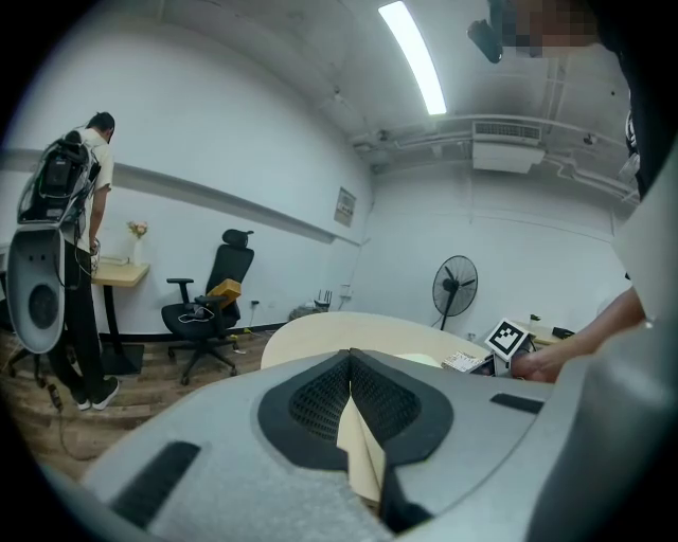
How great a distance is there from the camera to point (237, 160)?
1.19 metres

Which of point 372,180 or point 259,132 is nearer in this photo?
point 259,132

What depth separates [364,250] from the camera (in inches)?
113.69

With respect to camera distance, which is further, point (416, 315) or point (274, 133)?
point (416, 315)

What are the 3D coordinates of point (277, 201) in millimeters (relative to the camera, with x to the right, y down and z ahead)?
(-700, -766, 1608)

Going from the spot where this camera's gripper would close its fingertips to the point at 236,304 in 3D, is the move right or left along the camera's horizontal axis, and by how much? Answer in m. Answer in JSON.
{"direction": "left", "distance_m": 0.860}

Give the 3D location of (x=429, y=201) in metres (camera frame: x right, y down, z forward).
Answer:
(1.429, -1.124, 2.270)

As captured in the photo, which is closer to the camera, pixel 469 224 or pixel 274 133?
pixel 274 133

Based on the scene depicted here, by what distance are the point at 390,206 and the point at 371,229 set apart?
20.70 inches

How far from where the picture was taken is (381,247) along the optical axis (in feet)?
8.87

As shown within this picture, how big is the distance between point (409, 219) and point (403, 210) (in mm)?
215

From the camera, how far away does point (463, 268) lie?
183.0 centimetres

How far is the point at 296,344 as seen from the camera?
48.9 cm

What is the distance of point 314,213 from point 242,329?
1.72 metres

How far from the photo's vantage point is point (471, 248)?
6.192 ft

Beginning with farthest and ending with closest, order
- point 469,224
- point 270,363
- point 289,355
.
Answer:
1. point 469,224
2. point 289,355
3. point 270,363

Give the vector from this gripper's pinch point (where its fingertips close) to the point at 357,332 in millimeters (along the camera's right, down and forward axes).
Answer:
(67, 227, 585)

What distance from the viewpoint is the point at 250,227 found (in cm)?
156.8

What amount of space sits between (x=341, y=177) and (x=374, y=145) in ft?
2.64

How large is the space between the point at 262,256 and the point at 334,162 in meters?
1.67

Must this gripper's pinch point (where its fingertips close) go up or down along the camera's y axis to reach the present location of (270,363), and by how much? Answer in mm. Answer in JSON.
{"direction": "down", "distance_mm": 179}

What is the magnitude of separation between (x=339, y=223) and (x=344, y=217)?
0.16 meters

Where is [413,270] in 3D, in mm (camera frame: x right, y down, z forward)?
(1133, -11, 2364)

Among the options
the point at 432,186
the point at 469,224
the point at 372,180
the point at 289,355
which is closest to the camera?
the point at 289,355

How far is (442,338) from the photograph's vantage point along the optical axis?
2.476 ft

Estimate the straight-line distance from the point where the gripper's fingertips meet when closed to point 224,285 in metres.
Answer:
1.23

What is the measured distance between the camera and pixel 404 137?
6.337 feet
